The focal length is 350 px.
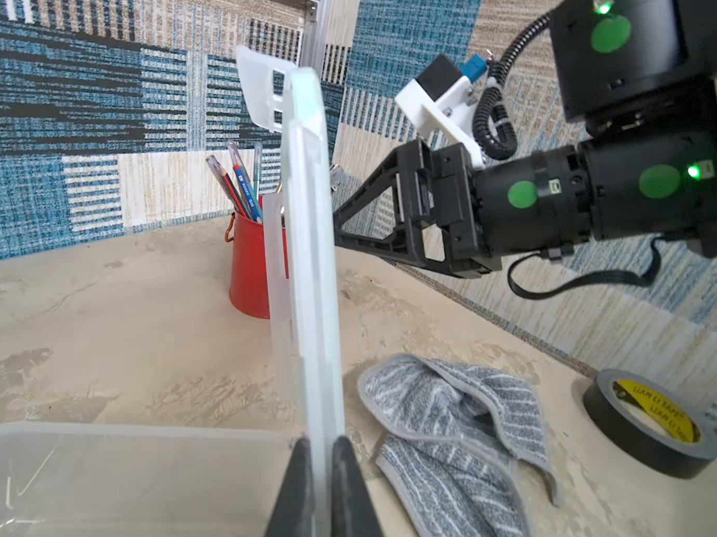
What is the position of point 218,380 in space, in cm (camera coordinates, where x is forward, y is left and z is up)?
(32.5, 13.4, -9.9)

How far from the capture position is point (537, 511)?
0.31 metres

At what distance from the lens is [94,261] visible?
423 mm

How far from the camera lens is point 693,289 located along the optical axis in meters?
0.44

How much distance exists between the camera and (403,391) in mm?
328

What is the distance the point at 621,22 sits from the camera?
18.0cm

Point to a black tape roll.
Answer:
(647,425)

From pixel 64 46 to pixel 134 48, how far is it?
81 millimetres

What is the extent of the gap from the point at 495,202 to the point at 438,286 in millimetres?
420

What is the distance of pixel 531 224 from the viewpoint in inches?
8.54

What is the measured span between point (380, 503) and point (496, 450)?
12.4cm

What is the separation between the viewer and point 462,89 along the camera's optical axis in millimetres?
251

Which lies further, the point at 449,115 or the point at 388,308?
the point at 388,308

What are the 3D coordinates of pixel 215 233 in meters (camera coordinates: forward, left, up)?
(0.556, 0.238, 0.055)

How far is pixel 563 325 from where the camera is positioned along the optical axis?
529mm

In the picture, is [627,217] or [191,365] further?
[191,365]

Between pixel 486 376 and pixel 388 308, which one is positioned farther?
pixel 388 308

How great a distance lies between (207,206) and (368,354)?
1.362ft
